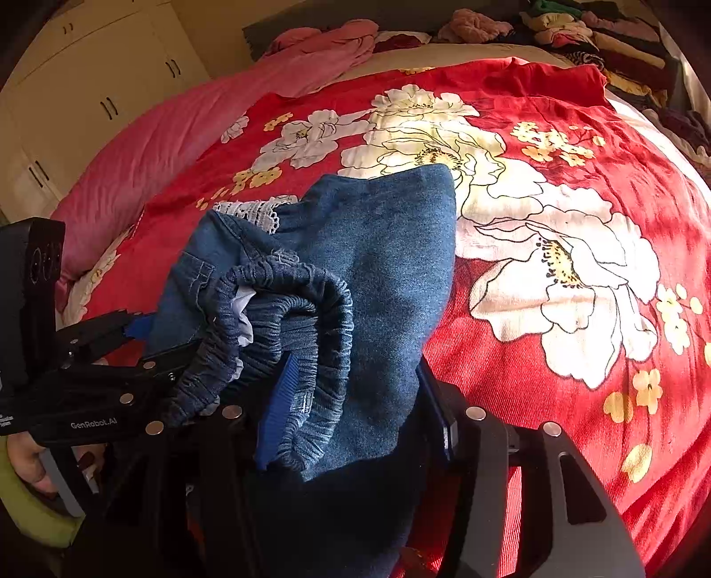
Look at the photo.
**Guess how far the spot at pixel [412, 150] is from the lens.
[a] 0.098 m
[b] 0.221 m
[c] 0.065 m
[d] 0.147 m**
[b]

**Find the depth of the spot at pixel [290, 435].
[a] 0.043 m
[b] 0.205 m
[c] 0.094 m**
[c]

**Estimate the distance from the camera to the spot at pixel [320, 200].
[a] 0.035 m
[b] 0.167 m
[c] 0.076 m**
[b]

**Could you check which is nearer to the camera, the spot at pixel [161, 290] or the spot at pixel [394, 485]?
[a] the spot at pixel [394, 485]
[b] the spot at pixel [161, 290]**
[a]

